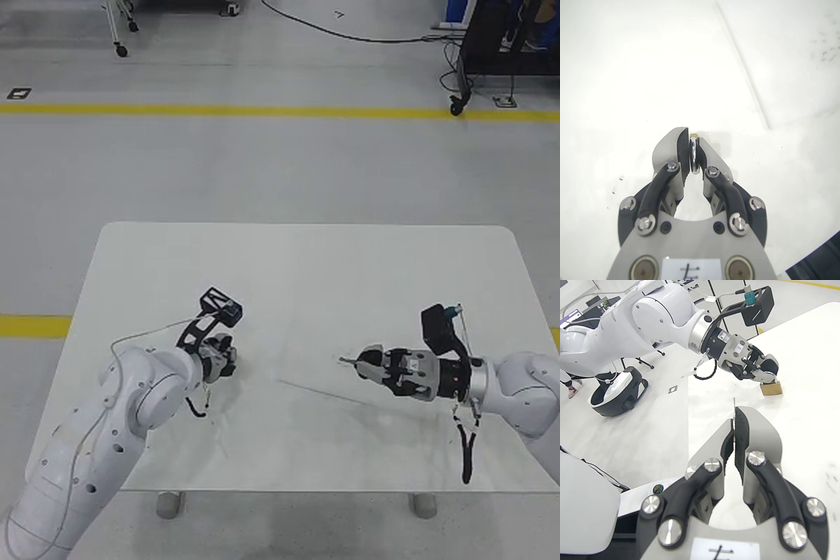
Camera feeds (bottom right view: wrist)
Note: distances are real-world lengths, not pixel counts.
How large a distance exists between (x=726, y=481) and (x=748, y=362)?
0.743ft

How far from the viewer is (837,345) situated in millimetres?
356

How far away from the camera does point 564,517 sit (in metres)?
0.330

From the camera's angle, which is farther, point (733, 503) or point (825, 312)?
point (825, 312)

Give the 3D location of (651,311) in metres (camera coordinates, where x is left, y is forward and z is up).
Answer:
(0.081, 0.289, 0.183)

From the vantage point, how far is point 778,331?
0.537 metres

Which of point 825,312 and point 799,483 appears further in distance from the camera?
point 825,312

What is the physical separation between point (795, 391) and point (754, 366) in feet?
0.357

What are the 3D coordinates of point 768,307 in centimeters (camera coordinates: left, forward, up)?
(-10.8, 24.6, 17.8)

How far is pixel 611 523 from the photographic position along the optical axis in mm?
403

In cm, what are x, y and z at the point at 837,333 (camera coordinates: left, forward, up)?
(-36.0, 38.1, 23.0)

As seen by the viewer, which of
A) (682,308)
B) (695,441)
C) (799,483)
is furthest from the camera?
(695,441)

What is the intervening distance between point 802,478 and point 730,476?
0.117 meters

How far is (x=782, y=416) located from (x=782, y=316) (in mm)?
2655

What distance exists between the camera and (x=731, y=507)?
0.845 feet

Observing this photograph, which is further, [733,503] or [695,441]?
[695,441]

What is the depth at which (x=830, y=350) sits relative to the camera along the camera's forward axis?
35.7 centimetres

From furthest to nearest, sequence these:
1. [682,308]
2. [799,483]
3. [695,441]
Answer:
[695,441] → [682,308] → [799,483]

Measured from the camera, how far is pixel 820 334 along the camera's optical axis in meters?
0.414

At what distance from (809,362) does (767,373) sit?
0.144 metres

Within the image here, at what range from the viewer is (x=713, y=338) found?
31.0 centimetres

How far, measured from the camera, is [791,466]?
0.245 m

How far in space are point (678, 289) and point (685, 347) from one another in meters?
0.099
